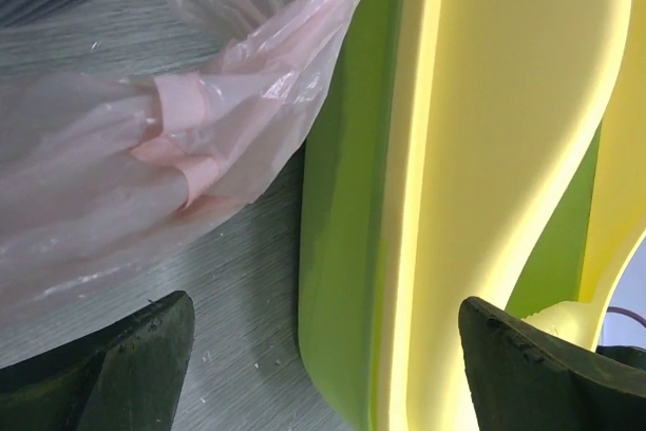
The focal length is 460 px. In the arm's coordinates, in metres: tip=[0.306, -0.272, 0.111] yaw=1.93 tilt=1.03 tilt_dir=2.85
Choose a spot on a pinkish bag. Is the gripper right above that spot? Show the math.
Pinkish bag: pixel (81, 170)
Going straight down, the gripper lands at: (184, 269)
Error right in the picture ≈ -0.085 m
Error up in the picture ≈ 0.037 m
Picture right, in the arm's axes = (cos(yaw), sin(yaw)) = (cos(1.93), sin(1.93)) = (-0.352, 0.936)
Picture up, in the arm's axes = (-sin(yaw), cos(yaw)) = (-0.936, -0.352)
Move = error right × picture right + error up × picture up = -0.085 × (-0.352, 0.936) + 0.037 × (-0.936, -0.352) = (-0.005, -0.093) m
New position = tip + move = (0.306, -0.272) + (-0.005, -0.093) = (0.301, -0.365) m
Length of the move = √((-0.005)² + (-0.093)²) = 0.093 m
Lined up (within 0.02 m)? 0.093 ≥ 0.02, so no
